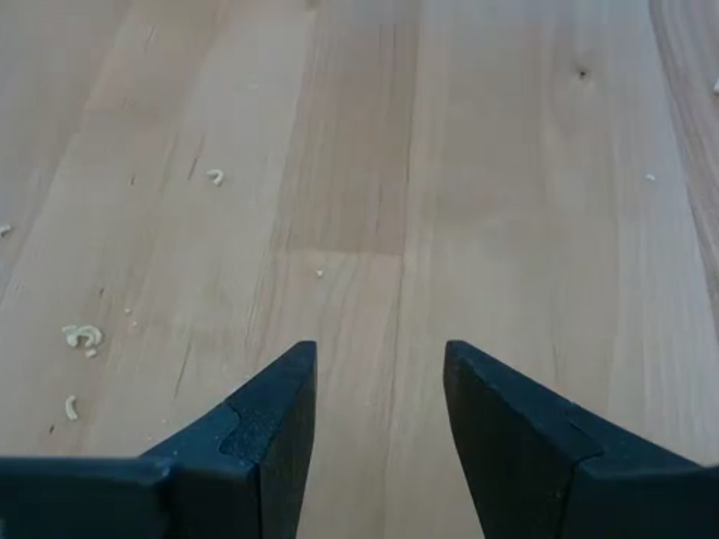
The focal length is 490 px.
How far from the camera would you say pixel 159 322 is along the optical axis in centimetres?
15.6

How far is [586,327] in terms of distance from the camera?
14.9 centimetres

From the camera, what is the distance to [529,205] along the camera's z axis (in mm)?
168

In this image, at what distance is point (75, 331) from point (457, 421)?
0.129 metres

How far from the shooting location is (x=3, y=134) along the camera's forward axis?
0.645 feet

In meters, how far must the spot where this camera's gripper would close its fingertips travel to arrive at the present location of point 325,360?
0.042

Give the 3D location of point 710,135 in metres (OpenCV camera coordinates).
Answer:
(0.123, -0.047, 0.176)

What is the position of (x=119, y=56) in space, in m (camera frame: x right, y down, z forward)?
(-0.109, -0.096, 0.213)

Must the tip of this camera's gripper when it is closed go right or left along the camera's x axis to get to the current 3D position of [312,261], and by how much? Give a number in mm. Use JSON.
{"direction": "left", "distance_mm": 20}

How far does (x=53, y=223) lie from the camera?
0.576ft

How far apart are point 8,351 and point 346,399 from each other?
0.377 feet

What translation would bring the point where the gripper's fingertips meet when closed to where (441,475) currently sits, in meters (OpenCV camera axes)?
(0.018, 0.036, 0.023)

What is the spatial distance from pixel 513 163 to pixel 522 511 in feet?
0.428

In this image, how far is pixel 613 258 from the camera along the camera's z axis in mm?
158

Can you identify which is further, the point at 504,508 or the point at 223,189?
the point at 223,189

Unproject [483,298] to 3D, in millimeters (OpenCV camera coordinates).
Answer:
(38, 9, 155)

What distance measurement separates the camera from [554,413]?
7.2 cm

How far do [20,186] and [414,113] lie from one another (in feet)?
0.518

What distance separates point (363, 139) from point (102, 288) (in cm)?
10.8

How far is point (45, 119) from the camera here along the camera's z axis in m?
0.199

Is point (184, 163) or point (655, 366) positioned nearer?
point (655, 366)

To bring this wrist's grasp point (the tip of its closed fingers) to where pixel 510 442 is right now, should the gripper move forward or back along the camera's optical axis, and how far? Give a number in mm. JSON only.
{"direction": "back", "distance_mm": 35}

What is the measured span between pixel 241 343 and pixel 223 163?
0.238 ft

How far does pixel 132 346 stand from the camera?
15.3 cm

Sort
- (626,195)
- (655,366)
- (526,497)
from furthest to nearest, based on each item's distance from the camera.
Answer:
1. (626,195)
2. (655,366)
3. (526,497)

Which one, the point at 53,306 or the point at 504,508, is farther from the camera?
the point at 53,306

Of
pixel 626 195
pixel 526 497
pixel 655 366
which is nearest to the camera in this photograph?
pixel 526 497
